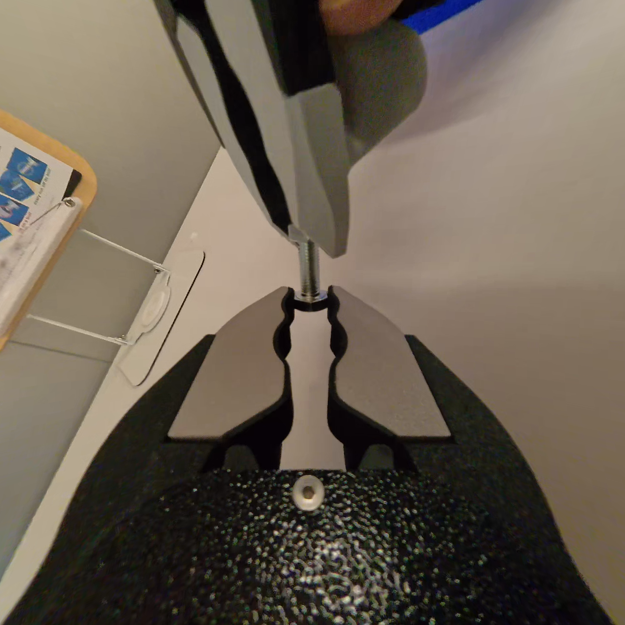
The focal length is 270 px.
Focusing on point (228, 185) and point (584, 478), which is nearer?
point (584, 478)

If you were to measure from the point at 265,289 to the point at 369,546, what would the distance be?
24.9 centimetres

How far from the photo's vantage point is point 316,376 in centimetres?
19.3

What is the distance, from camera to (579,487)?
9.9 centimetres

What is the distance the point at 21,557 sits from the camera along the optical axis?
0.394m

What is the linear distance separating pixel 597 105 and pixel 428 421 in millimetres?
205

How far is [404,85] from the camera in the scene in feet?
0.280

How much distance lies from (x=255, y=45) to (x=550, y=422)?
0.164 m

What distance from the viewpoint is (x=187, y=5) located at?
91 mm

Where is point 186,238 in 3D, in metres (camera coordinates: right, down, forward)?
(-0.244, -0.143, 0.510)

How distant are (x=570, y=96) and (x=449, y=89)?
0.309 ft

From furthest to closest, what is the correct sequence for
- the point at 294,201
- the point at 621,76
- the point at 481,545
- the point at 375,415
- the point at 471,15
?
1. the point at 471,15
2. the point at 621,76
3. the point at 294,201
4. the point at 375,415
5. the point at 481,545

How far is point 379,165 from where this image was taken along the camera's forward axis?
240 millimetres

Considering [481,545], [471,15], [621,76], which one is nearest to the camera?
[481,545]

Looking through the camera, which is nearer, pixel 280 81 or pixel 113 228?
pixel 280 81

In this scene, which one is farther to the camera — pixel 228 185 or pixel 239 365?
pixel 228 185

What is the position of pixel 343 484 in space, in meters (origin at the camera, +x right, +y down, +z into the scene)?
(0.006, 0.033, 0.051)

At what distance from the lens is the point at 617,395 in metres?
0.102

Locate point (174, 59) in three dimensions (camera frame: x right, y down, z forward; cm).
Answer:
(-28.1, -51.3, 53.6)

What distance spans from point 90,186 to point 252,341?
48.0 centimetres

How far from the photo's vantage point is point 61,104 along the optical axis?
0.423 metres

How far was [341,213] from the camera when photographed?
0.091 metres

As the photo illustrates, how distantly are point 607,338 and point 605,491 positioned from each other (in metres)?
0.058
